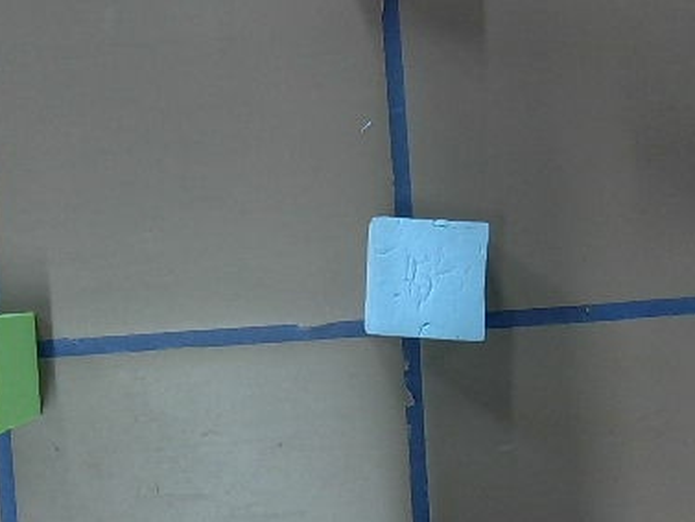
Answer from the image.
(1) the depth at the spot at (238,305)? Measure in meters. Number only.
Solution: 0.489
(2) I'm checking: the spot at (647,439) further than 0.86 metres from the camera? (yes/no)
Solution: No.
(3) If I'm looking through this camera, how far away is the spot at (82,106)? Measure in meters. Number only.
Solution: 0.494
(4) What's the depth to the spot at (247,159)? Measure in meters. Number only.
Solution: 0.491
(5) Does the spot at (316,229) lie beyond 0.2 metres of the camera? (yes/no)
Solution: Yes.
